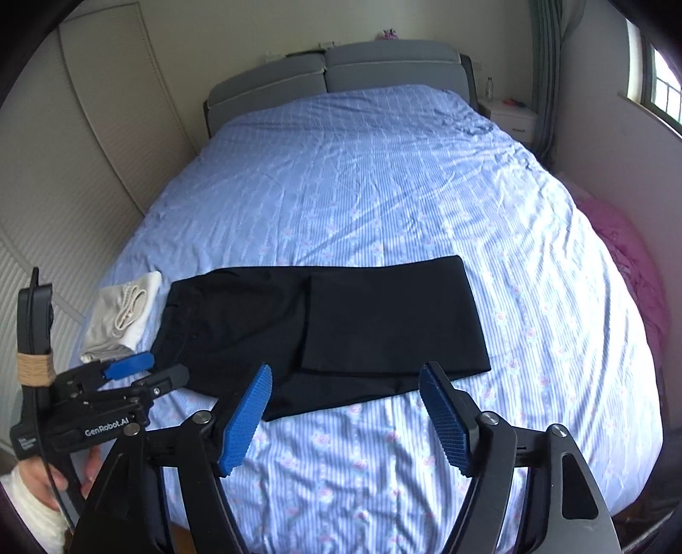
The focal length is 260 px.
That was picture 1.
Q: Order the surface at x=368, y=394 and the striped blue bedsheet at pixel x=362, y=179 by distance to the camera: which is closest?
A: surface at x=368, y=394
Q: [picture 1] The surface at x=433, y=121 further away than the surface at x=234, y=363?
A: Yep.
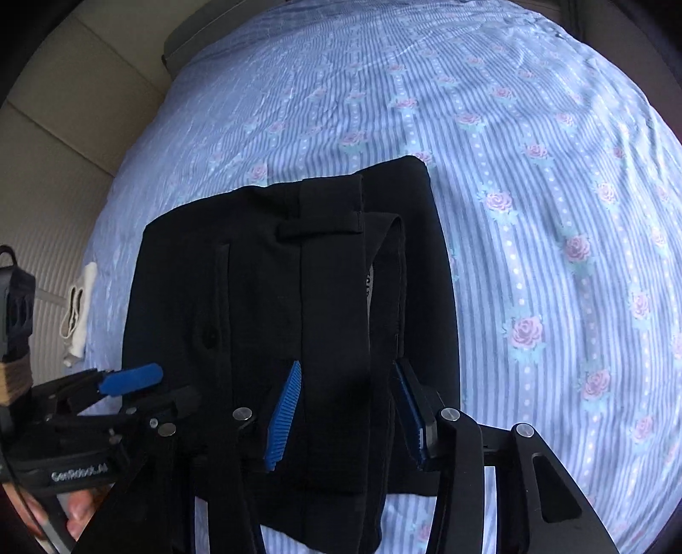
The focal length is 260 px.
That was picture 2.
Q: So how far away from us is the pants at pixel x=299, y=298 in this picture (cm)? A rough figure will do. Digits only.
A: 15
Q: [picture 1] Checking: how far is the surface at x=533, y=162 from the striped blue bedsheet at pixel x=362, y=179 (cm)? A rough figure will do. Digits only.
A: 65
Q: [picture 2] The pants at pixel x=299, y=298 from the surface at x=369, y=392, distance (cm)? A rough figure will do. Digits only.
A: 6
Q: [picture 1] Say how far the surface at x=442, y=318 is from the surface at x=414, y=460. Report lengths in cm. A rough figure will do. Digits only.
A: 22
